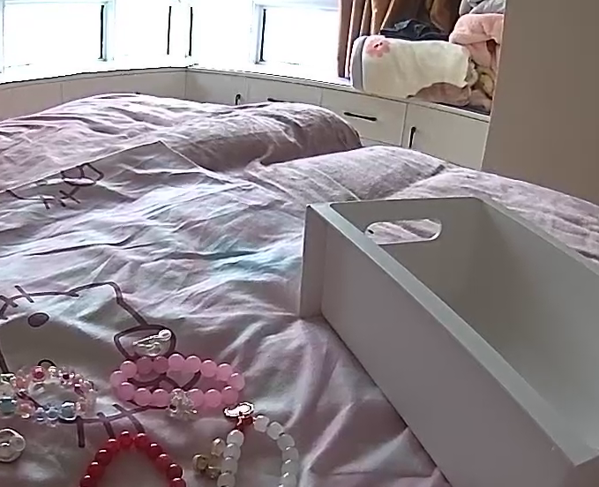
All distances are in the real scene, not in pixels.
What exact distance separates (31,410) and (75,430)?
0.03 meters

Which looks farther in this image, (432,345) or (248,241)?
(248,241)

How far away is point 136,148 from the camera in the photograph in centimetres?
70.1

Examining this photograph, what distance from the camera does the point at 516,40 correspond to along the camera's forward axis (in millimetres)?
1397

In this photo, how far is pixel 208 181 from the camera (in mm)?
677

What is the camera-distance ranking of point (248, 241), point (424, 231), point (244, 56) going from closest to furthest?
point (248, 241) < point (424, 231) < point (244, 56)

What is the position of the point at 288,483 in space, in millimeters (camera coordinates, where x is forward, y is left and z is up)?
(293, 5, -139)

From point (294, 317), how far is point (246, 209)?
191 mm

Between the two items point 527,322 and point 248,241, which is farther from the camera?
point 248,241

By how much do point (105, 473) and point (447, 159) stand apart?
182.1 cm

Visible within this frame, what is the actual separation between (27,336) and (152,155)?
1.303ft

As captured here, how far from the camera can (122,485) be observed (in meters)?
0.27

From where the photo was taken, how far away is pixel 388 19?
2.25 m

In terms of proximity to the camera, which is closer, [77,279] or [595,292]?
[595,292]

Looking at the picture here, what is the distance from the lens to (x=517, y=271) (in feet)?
1.46

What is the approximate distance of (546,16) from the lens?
1.33 metres

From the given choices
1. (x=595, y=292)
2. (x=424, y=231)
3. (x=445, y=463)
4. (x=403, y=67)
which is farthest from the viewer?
(x=403, y=67)

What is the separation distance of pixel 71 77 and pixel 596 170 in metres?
1.82

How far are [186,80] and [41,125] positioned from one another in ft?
4.68

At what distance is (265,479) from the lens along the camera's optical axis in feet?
0.97

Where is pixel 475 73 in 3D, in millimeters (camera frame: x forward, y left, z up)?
(1871, -656, 643)

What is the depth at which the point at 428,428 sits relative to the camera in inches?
12.42

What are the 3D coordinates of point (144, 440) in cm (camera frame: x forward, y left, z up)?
(29.8, 9.2, -11.6)
